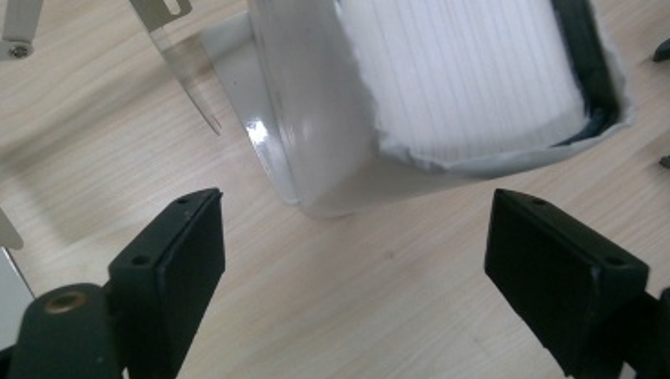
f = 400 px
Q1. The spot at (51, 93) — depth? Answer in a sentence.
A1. From the viewpoint of this photo, the spot at (51, 93) is 0.246 meters away.

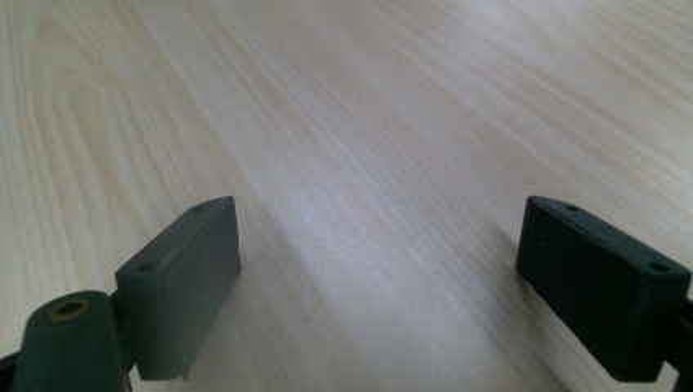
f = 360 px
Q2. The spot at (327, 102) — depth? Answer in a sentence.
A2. From the viewpoint of this photo, the spot at (327, 102) is 0.135 meters away.

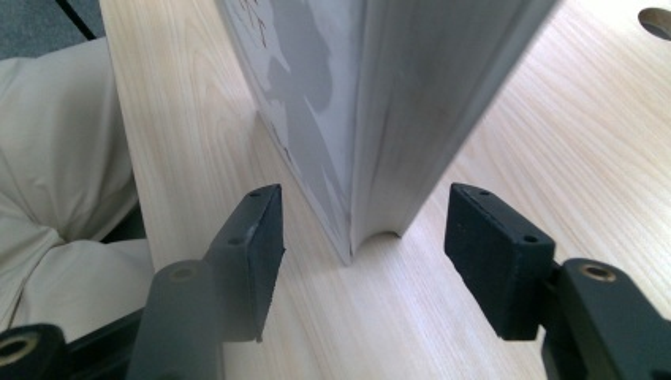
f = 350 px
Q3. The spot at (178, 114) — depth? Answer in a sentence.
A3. From the viewpoint of this photo, the spot at (178, 114) is 0.273 meters away.

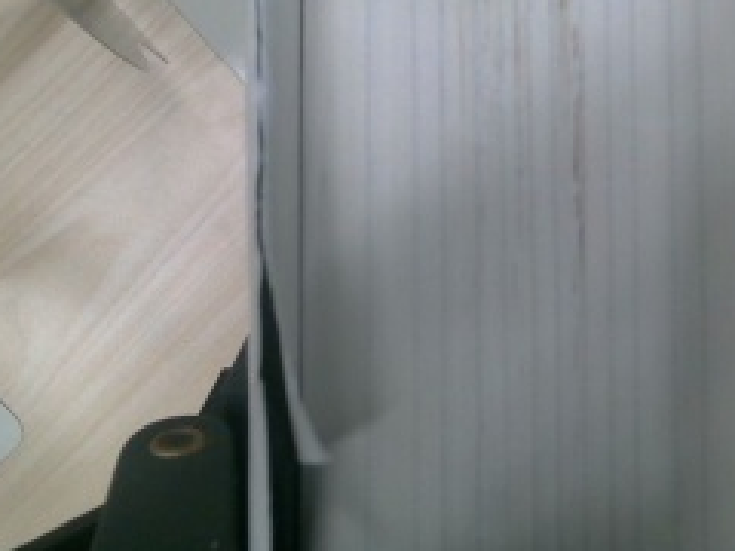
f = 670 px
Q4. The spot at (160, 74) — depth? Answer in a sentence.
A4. From the viewpoint of this photo, the spot at (160, 74) is 0.283 meters away.

